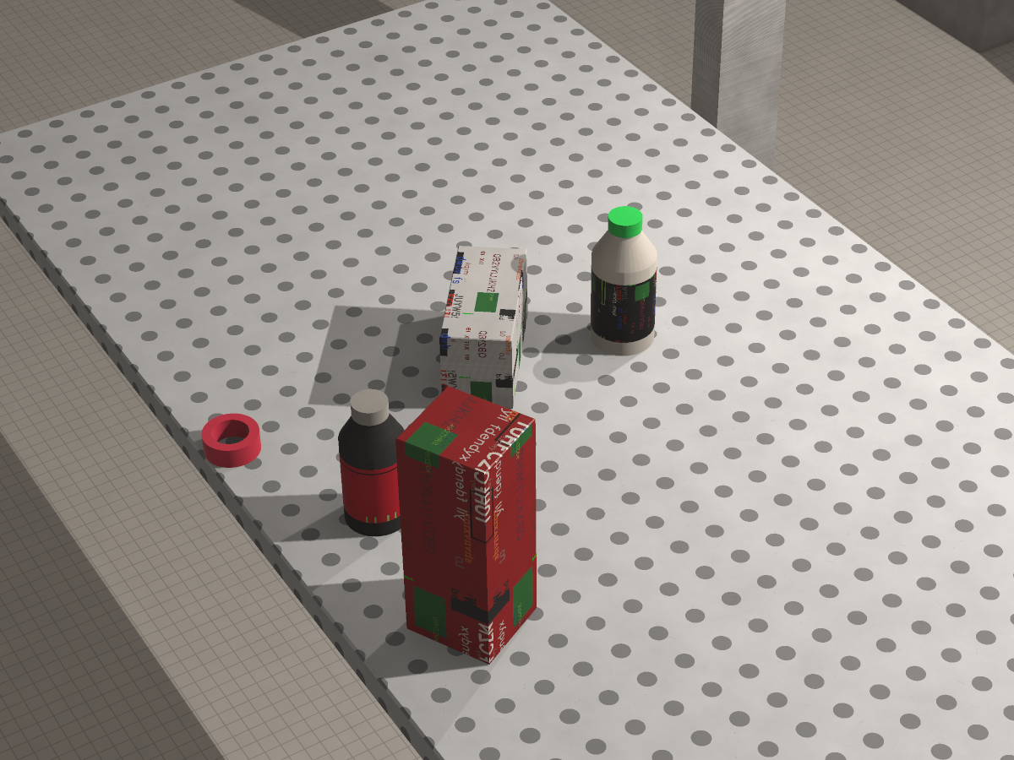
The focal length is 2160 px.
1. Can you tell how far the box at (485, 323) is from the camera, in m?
1.86 metres.
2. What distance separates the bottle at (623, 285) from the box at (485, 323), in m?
0.13 metres.
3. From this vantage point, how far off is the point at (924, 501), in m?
1.79 metres.
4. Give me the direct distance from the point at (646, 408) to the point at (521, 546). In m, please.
0.30 metres.
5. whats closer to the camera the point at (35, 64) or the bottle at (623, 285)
The bottle at (623, 285).
